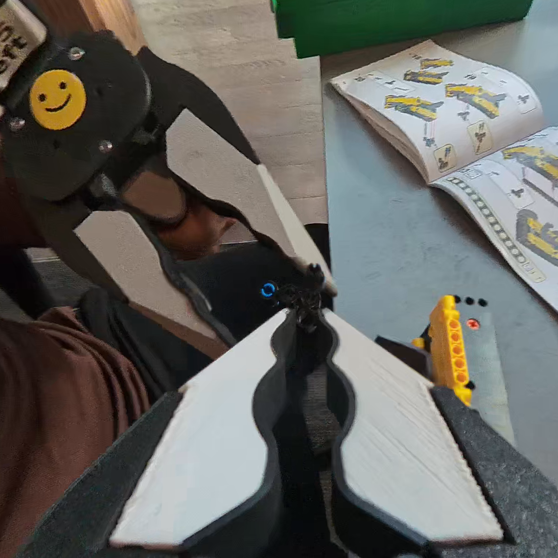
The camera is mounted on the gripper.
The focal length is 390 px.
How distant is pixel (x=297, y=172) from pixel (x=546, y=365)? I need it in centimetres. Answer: 128.9
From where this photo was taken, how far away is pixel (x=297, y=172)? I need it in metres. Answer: 1.469
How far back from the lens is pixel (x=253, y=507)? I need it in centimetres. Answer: 6.2
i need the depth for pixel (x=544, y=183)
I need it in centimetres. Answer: 33.0
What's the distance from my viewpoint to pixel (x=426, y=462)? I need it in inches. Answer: 2.7
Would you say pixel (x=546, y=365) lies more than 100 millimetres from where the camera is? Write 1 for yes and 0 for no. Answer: 1
